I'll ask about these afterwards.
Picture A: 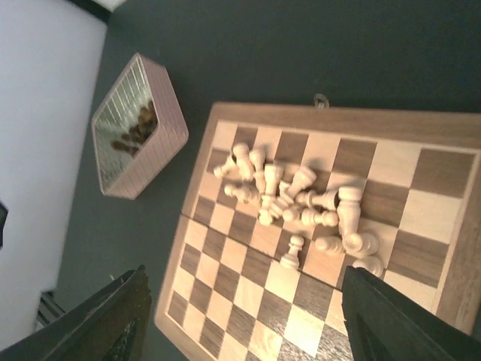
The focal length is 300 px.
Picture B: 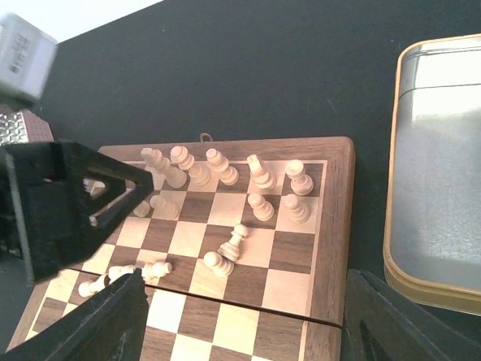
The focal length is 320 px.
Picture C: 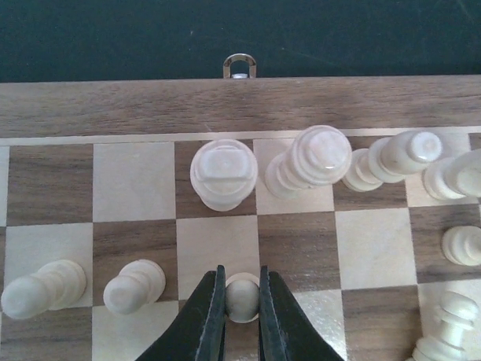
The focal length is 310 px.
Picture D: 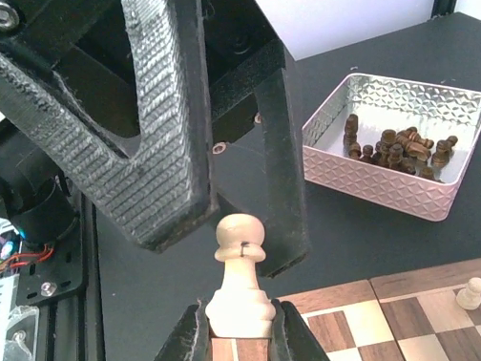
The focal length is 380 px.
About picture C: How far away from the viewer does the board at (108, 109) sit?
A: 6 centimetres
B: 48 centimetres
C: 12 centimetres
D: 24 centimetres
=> C: 12 centimetres
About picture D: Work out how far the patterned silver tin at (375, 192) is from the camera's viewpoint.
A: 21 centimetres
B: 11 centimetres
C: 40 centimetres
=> C: 40 centimetres
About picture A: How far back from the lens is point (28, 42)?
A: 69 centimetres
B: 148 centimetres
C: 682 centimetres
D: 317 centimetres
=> A: 69 centimetres
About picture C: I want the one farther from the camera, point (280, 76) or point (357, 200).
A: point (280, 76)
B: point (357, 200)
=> A: point (280, 76)
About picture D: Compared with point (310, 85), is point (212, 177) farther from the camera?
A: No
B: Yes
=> A: No
